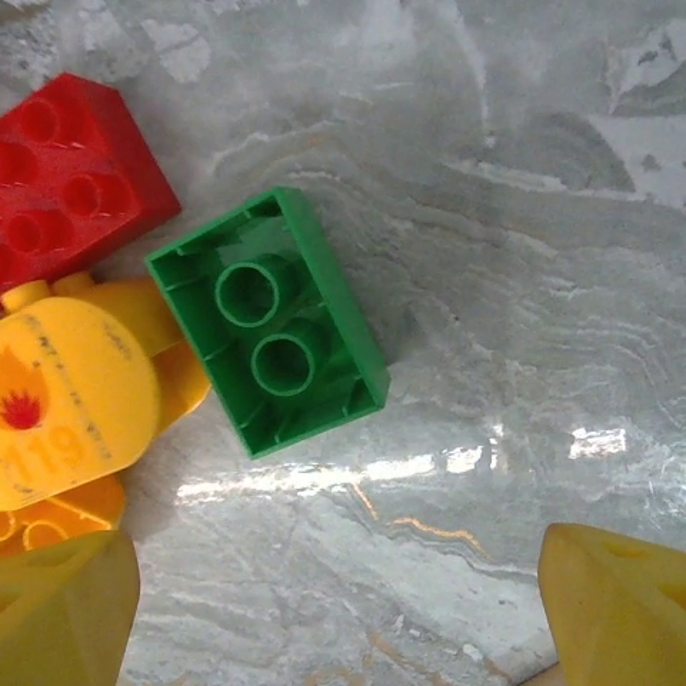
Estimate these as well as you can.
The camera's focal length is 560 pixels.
- To guide a person at the camera from the small red plastic brick located at (60, 185) to the green brick located at (253, 286), do I say go right or left?
- Right.
- Reading the scene left to right like a line of text, which comes first, the small red plastic brick located at (60, 185) or the green brick located at (253, 286)?
- The small red plastic brick.
